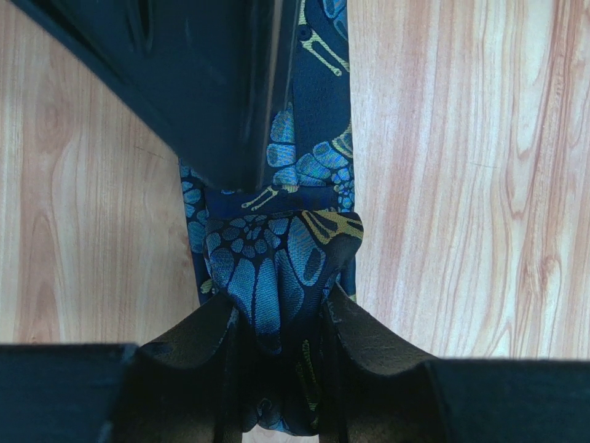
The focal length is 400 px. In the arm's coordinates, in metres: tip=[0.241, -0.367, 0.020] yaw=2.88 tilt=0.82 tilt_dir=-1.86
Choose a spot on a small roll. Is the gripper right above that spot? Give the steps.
Small roll: pixel (280, 267)
Spot straight below the gripper: (284, 276)
Error right in the image: about -0.003 m
Error up in the image: about 0.010 m
Image right, in the arm's axes = (cos(yaw), sin(yaw)) = (cos(2.88), sin(2.88)) = (-0.966, 0.259)
Image up, in the arm's axes = (-sin(yaw), cos(yaw)) = (-0.259, -0.966)
Move = error right * image right + error up * image up = -0.003 * (-0.966, 0.259) + 0.010 * (-0.259, -0.966) = (0.000, -0.010) m
Goal = tip + move = (0.241, -0.367) + (0.000, -0.010) = (0.241, -0.377) m
Distance to move = sqrt(0.000^2 + (-0.010)^2) = 0.010 m
Lined up (within 0.02 m)? 0.010 < 0.02, so yes
